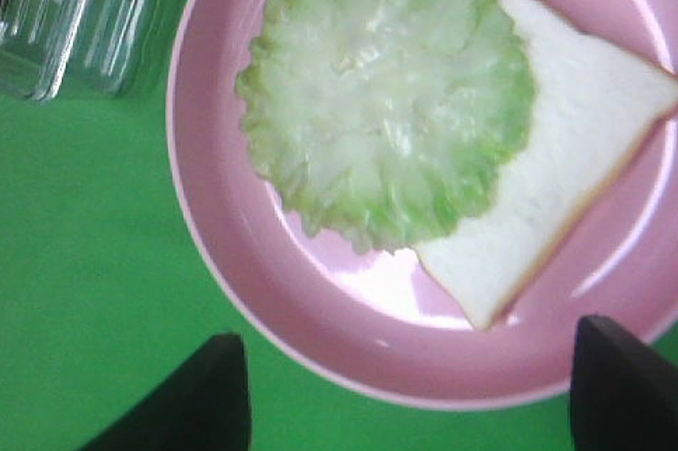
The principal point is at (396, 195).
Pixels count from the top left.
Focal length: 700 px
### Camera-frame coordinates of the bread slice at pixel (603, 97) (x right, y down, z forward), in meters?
(0.068, -0.032, 0.232)

